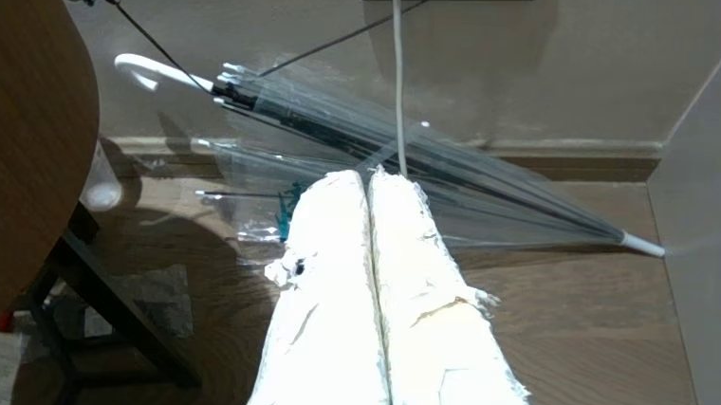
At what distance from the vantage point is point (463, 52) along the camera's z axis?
0.699 metres

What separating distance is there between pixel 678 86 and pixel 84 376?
2.620 feet

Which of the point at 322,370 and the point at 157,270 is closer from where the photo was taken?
the point at 322,370

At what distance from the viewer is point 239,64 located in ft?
2.360

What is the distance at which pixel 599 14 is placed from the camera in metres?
0.645

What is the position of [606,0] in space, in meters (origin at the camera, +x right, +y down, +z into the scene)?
(0.241, -0.199, 0.628)

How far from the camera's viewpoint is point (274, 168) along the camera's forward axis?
2.467 feet

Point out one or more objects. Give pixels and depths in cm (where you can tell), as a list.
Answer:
- clear umbrella (385, 150)
- wood floor (603, 378): 75.9 cm

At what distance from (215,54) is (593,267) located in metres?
0.550

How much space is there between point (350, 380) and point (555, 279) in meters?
0.783

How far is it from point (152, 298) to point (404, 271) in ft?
2.567

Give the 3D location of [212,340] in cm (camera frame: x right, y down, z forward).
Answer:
(-20.0, 18.6, 79.8)

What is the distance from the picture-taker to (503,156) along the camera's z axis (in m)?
0.859

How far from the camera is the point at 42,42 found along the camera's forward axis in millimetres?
321

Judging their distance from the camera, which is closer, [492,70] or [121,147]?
[492,70]

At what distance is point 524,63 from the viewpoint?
0.709 meters

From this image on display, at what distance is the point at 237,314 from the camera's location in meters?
0.815

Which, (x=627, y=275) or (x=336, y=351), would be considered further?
(x=627, y=275)
